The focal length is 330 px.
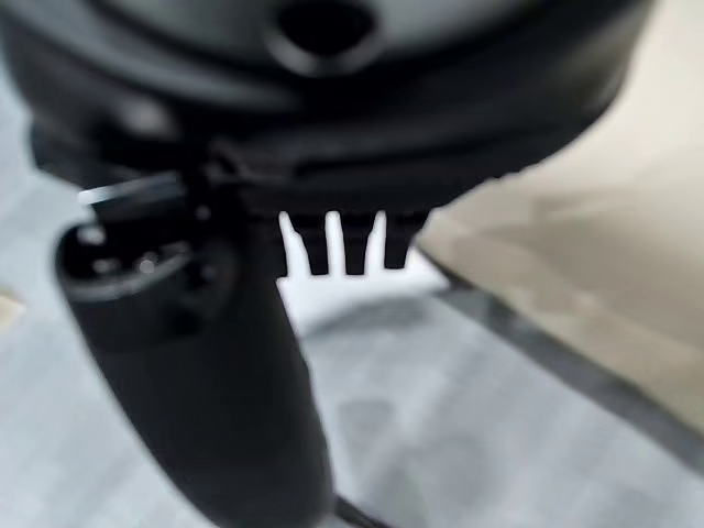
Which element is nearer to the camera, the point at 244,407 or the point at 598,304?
the point at 244,407

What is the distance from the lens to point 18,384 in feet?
2.04

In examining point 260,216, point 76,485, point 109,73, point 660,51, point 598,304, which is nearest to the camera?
point 109,73

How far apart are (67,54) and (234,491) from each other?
8.9cm

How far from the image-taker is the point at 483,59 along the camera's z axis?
43 millimetres

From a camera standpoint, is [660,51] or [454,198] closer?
[454,198]

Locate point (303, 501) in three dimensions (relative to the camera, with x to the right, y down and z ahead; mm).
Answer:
(-13, 62, 91)

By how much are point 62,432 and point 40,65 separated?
2.503ft

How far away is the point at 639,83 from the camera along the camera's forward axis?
0.507ft

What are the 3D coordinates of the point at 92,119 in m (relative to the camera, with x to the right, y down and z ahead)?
(-0.038, -0.023, 0.049)

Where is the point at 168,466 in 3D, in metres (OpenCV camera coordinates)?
(-0.039, 0.042, 0.072)

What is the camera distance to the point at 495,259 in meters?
0.33

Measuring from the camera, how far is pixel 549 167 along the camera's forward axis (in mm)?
211

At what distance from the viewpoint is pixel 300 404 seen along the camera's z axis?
81 millimetres

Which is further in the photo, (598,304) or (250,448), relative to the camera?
(598,304)

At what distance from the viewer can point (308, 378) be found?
8.7 cm

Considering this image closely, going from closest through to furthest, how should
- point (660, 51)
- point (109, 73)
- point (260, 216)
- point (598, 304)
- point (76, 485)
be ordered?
point (109, 73)
point (260, 216)
point (660, 51)
point (598, 304)
point (76, 485)

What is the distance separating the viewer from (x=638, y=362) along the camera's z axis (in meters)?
0.33

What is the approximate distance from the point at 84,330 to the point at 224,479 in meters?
0.05

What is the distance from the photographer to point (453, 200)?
69 millimetres

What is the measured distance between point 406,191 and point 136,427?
70 mm

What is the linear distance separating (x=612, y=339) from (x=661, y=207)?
18.3 cm

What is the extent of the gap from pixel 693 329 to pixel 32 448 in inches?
36.11
